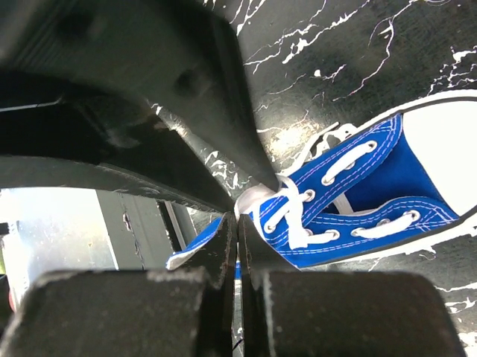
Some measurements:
1. Give the distance from the end effector fingertips to the shoe located at (391, 191).
The shoe located at (391, 191) lies roughly 10.0cm from the fingertips.
